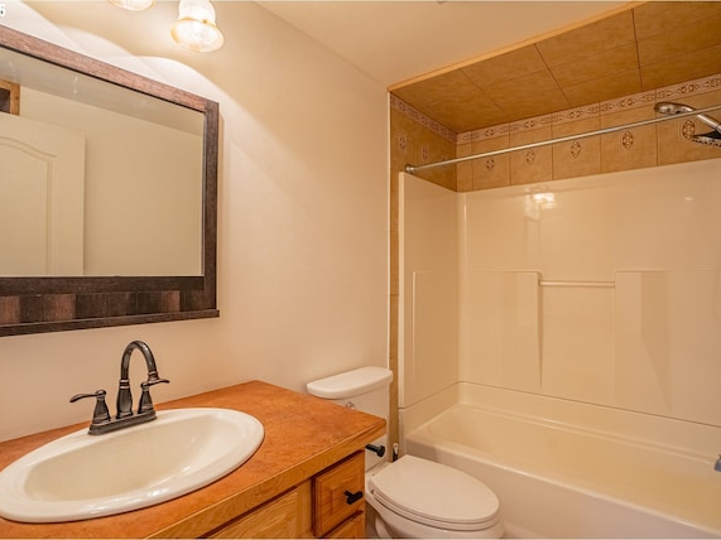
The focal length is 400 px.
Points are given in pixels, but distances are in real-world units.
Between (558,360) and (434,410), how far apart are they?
799 millimetres

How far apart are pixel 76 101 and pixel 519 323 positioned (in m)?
2.42

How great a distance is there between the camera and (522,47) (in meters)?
1.77

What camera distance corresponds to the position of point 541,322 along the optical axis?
8.13ft

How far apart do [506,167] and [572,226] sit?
0.57 metres

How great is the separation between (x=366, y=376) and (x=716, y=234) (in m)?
1.86

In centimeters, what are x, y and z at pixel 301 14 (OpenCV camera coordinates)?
(-23, -101, 157)

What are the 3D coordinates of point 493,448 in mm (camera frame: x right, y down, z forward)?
(798, 1079, 2438)

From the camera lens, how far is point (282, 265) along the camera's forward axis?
1586mm

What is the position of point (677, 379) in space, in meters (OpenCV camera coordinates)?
(1.62, 0.56, 2.08)

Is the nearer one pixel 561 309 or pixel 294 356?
pixel 294 356

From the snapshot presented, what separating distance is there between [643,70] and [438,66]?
38.9 inches

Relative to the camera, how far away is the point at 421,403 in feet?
7.63

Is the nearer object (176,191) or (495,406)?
(176,191)

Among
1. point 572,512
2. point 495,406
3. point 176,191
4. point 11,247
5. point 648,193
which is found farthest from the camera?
point 495,406

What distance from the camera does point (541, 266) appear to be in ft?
8.20

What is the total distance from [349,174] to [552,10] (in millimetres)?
1031

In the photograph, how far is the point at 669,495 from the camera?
1.90 meters

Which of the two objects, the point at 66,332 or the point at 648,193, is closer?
the point at 66,332

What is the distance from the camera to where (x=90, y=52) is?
1063 millimetres

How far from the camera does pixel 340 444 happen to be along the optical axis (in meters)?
0.94

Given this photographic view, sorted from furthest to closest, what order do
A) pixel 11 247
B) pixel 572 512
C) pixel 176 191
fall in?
pixel 572 512, pixel 176 191, pixel 11 247

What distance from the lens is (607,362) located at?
7.45 ft
